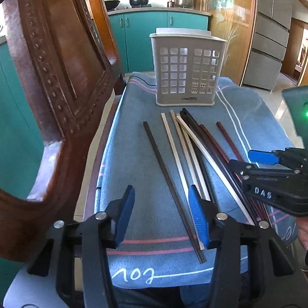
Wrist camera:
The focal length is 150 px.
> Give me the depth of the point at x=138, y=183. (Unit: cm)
~18.7 cm
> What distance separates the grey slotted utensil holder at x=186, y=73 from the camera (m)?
~0.247 m
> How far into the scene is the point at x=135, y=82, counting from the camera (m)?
~0.327 m
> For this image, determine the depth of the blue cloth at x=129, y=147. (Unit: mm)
~224 mm
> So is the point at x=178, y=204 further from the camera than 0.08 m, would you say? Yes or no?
Yes
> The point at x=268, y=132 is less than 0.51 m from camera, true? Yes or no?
Yes
